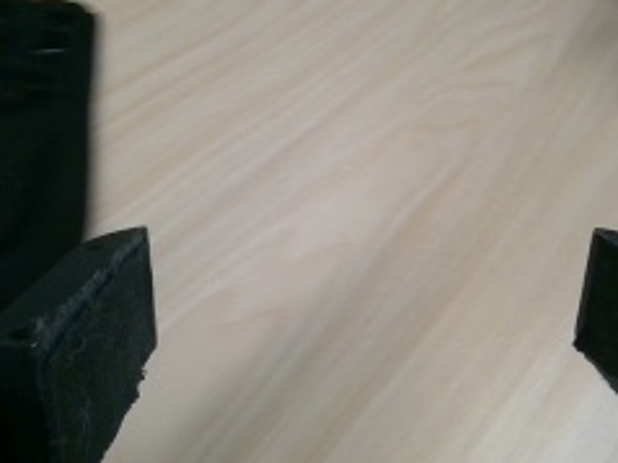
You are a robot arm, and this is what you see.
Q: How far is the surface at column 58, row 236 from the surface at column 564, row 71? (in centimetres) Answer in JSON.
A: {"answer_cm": 28.1}
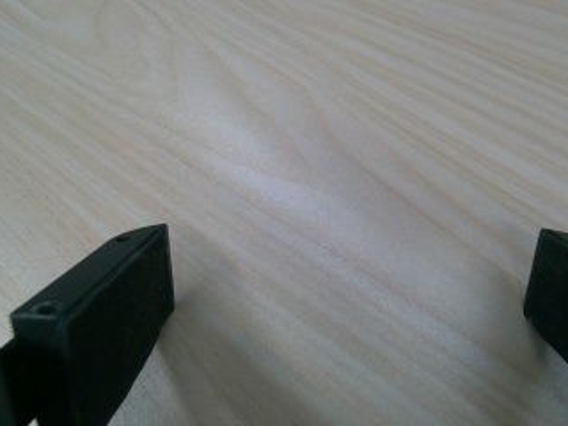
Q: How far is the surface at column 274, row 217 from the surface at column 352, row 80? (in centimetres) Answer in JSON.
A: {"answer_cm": 6.0}
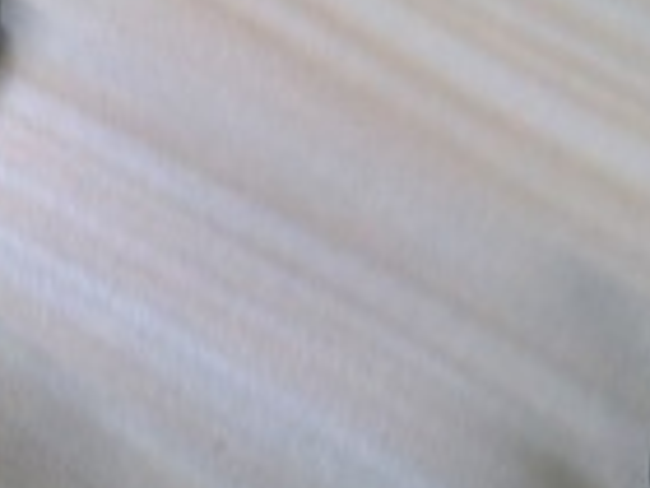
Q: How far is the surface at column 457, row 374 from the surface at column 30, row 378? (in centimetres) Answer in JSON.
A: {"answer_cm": 5.0}
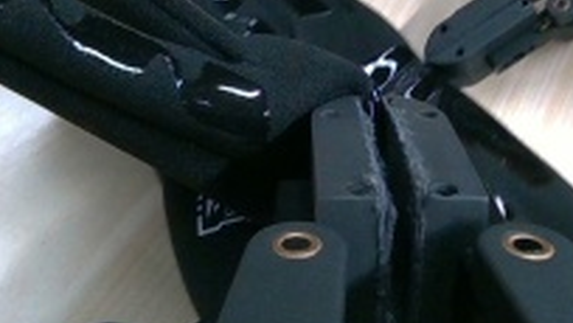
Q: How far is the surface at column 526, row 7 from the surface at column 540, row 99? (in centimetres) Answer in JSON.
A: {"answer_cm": 6.1}
